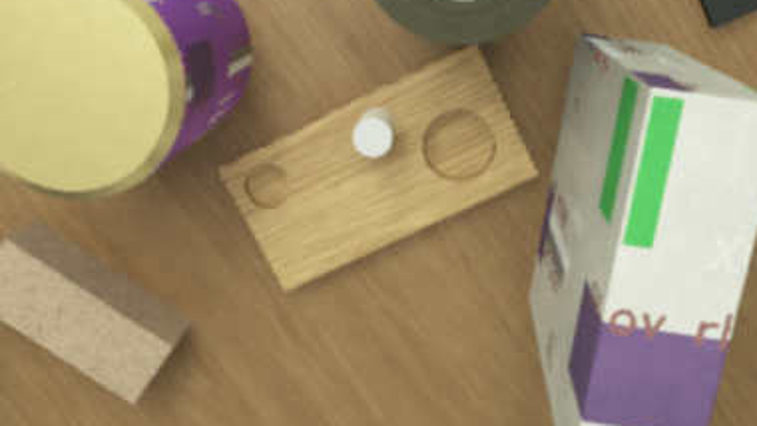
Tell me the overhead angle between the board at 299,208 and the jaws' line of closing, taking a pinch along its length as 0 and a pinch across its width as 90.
28 degrees
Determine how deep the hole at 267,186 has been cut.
0.7 centimeters
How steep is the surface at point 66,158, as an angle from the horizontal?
0 degrees
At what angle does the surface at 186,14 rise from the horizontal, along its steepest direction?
90 degrees
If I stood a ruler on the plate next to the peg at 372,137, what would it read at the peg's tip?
2.5 centimeters
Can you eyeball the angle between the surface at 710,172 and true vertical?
90 degrees
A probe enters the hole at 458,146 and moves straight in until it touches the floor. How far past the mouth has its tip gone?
1.0 centimeters
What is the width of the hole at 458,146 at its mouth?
3.0 centimeters
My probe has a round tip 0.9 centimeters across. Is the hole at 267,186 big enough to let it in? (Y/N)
Y
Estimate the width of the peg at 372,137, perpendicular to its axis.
1.5 centimeters
